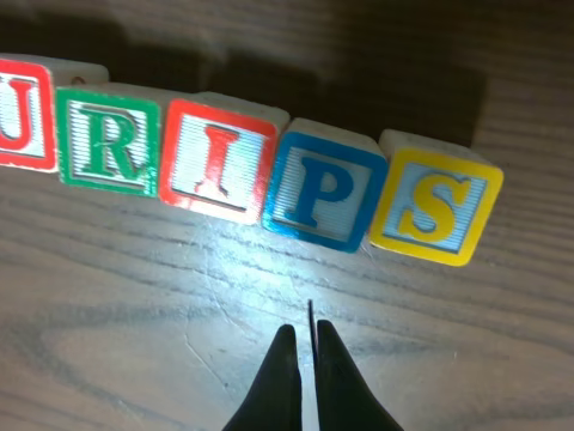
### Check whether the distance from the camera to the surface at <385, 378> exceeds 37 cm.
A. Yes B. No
B.

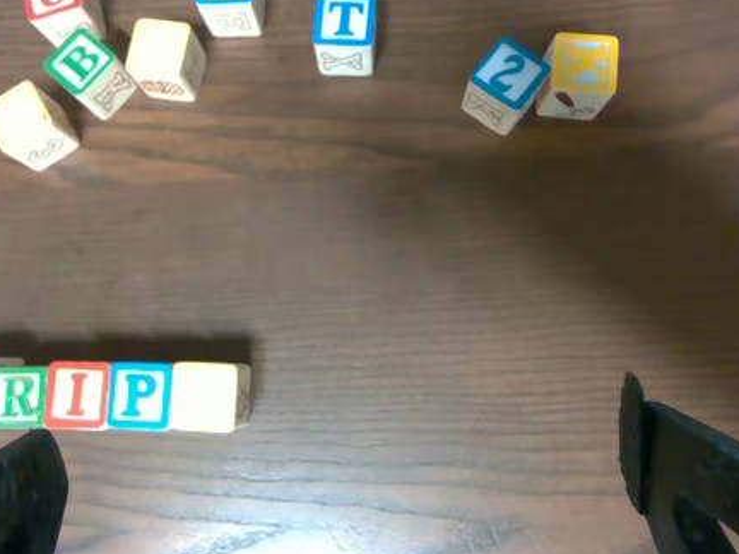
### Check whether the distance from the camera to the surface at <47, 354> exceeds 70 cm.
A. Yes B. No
B.

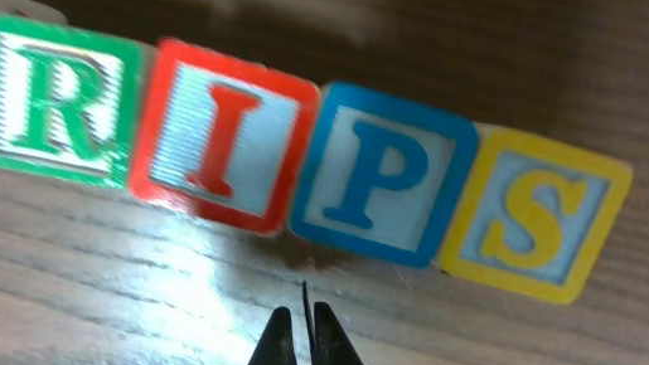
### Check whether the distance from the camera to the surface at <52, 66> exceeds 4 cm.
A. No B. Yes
B.

